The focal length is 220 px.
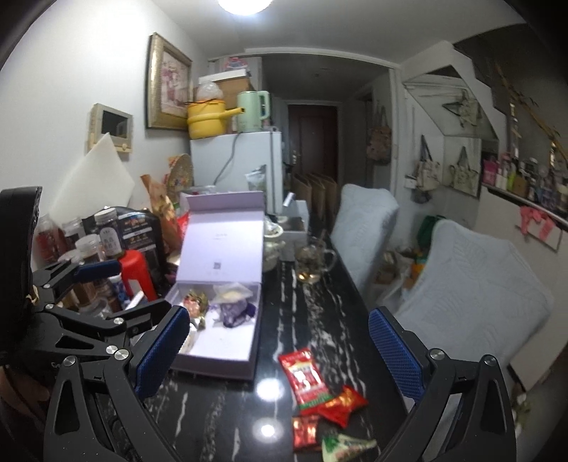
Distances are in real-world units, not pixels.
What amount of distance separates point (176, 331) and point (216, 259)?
0.453 metres

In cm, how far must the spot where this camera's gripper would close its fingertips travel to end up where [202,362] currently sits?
28.0

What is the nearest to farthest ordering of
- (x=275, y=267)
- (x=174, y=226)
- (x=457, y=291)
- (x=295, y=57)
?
(x=457, y=291), (x=174, y=226), (x=275, y=267), (x=295, y=57)

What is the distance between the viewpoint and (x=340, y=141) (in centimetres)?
362.2

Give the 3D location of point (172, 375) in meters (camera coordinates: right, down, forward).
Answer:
(-0.200, 0.247, 0.318)

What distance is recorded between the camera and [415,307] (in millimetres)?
541

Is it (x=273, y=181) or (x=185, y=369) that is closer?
(x=185, y=369)

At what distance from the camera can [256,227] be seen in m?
0.576

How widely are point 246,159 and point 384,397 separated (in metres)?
1.154

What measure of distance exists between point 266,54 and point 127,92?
136.1cm

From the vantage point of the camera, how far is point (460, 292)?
406 mm

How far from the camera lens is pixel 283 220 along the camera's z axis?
657 millimetres

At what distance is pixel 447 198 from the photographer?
1.768m

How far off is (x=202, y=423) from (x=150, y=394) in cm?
29.1

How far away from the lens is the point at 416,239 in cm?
197.1

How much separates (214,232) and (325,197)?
2.833 feet

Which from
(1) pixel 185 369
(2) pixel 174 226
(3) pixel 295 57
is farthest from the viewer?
(3) pixel 295 57

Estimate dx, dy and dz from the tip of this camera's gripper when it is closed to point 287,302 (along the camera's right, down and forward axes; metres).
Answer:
(0.017, 0.111, 0.396)

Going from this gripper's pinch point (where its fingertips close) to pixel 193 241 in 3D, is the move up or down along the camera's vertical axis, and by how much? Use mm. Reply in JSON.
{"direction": "up", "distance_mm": 38}

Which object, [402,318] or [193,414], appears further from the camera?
[402,318]

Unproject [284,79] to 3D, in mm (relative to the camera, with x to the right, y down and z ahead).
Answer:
(61, -2023, 2170)

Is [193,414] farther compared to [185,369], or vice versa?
[185,369]

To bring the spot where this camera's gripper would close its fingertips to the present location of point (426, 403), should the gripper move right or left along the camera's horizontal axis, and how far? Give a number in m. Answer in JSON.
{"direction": "right", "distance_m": 0.045}

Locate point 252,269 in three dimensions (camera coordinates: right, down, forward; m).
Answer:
(-0.065, 0.065, 0.519)

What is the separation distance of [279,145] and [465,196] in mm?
1841

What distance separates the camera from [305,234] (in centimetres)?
66.7

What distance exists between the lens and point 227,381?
320 mm
